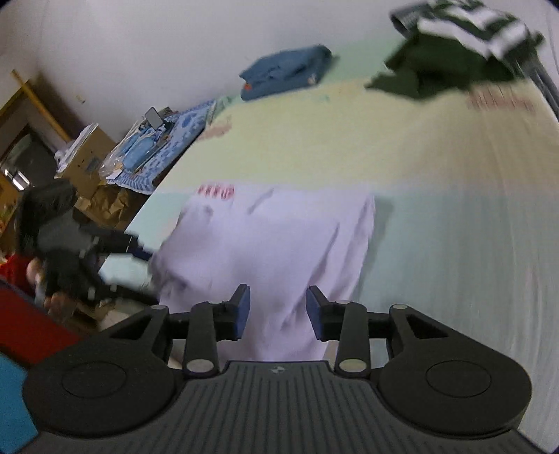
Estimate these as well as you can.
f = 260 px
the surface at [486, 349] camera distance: 4.7 cm
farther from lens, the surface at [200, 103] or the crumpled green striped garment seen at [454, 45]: The surface at [200, 103]
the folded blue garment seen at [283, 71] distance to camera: 59.9 cm
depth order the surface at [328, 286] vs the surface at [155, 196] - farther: The surface at [155, 196]
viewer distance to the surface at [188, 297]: 24.9 cm
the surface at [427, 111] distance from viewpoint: 34.0 cm
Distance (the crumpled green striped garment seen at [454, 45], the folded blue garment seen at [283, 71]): 44.2 cm
